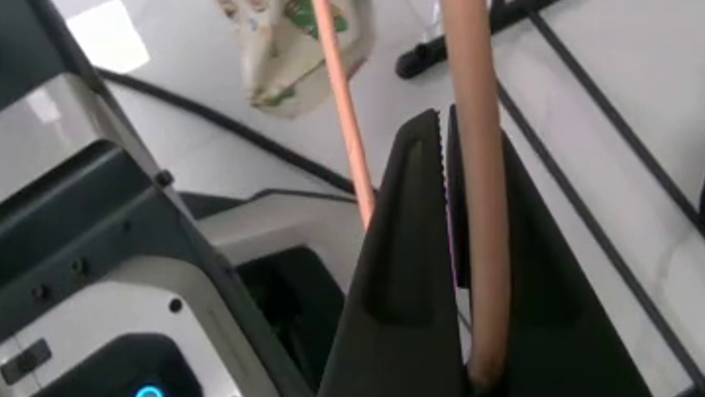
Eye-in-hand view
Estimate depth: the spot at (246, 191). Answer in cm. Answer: 109.4 cm.
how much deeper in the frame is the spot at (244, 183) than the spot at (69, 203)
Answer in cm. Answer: 72.6 cm.
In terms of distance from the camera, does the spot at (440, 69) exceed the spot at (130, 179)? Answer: Yes.
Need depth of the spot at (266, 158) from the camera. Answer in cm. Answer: 110.8 cm.
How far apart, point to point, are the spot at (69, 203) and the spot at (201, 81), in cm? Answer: 81.8 cm.
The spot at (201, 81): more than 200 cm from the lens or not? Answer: No.
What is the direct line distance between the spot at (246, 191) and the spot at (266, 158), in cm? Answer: 6.7 cm.
